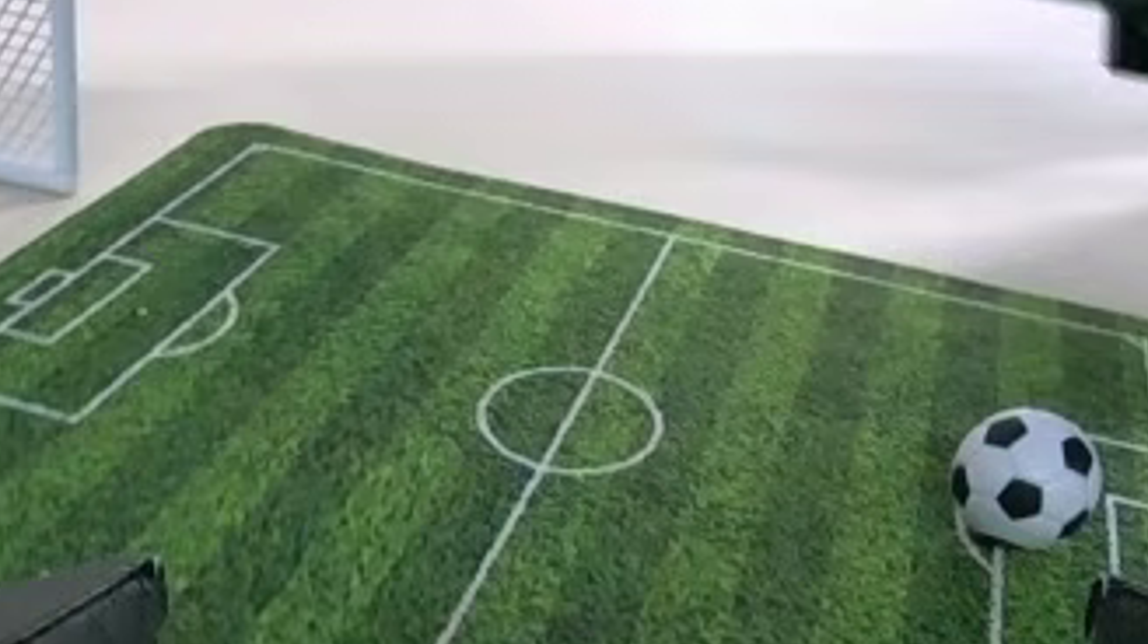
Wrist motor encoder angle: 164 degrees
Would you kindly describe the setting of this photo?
A mat printed like a soccer field lies on a pale, whitish surface.
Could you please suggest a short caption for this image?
Miniature soccer scene before a gripper
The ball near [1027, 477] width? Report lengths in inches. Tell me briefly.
Around 0.9 inches across.
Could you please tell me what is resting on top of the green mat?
A black and white ball
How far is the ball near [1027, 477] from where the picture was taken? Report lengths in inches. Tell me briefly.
Around 8.6 inches.
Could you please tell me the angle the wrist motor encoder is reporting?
The wrist motor encoder is reporting an angle of 164 degrees.
